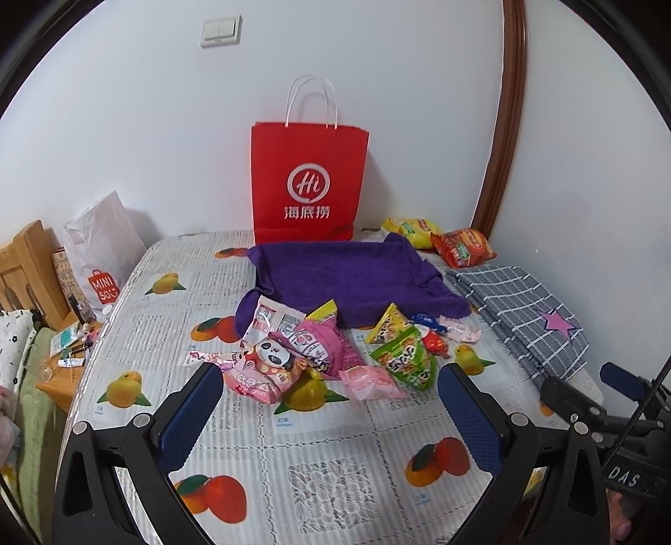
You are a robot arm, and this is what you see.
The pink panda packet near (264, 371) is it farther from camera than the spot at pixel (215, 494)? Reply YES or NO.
YES
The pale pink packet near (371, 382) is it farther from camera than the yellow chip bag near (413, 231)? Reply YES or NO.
NO
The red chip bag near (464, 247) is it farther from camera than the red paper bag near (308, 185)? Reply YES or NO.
YES
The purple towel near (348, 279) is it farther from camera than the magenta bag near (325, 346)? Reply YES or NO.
YES
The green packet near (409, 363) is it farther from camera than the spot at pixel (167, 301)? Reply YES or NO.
NO
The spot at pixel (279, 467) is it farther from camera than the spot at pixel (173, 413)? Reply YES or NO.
YES
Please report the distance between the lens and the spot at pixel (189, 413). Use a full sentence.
Measured from the camera, the spot at pixel (189, 413) is 7.3 centimetres away.
